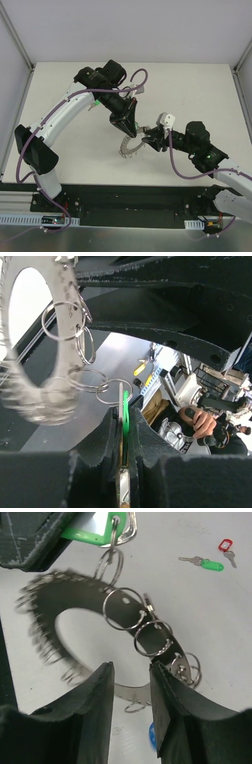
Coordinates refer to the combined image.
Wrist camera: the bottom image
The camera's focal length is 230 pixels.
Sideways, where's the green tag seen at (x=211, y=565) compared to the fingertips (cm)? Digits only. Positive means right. 16.4
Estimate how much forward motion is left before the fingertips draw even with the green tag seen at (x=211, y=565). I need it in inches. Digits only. 13.5
